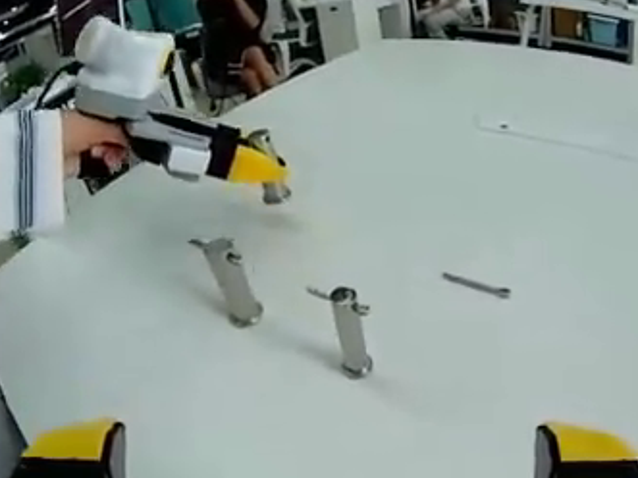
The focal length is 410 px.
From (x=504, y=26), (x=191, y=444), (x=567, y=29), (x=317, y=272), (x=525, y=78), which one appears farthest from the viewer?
(x=504, y=26)

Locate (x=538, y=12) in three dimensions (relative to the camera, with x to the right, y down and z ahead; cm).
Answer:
(265.5, -274.1, 383.9)

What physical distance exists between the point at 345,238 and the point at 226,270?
123 mm

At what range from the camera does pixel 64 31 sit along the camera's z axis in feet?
2.287

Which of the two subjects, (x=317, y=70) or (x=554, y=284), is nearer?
(x=554, y=284)

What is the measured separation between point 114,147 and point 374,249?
8.80 inches

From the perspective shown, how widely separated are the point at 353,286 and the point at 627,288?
210 mm

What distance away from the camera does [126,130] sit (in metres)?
0.275

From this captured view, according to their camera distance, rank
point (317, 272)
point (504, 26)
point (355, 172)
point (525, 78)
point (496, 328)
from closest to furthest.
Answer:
point (496, 328), point (317, 272), point (355, 172), point (525, 78), point (504, 26)

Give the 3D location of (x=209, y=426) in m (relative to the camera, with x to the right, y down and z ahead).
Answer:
(-0.065, 0.111, 0.216)

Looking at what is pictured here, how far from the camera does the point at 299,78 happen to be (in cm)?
83.6

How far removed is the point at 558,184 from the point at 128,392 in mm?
418

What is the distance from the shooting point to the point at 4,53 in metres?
3.801

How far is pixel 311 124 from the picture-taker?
581 millimetres

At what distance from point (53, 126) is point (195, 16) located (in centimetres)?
173.9

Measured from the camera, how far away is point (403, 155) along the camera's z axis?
1.480ft

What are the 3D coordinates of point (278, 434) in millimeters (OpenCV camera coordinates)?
(-22, 109, 207)

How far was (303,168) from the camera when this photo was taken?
465 mm

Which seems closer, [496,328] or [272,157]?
[496,328]

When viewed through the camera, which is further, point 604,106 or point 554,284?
point 604,106

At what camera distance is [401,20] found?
358.5 cm

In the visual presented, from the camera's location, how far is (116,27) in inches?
9.36

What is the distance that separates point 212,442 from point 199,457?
0.013 metres
